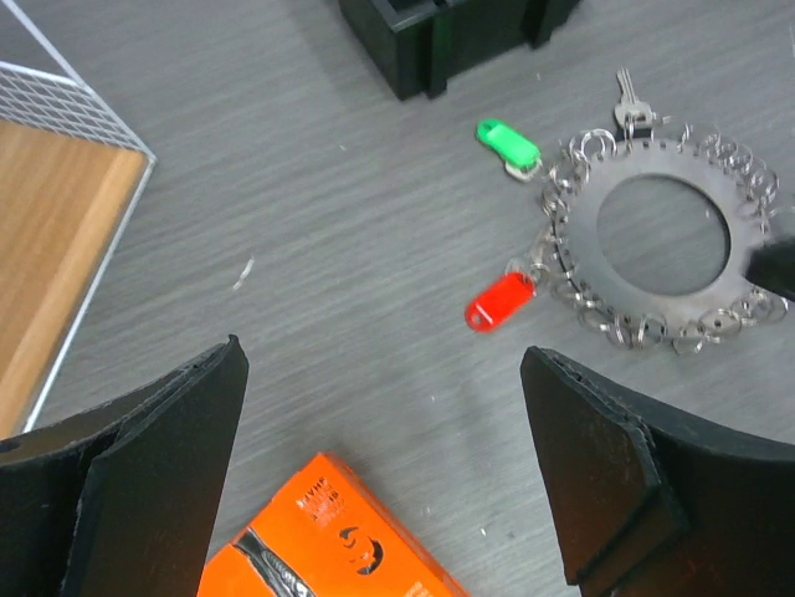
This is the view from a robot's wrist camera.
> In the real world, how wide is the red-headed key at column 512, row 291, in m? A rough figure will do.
0.02
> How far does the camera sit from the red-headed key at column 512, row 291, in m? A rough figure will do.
0.30
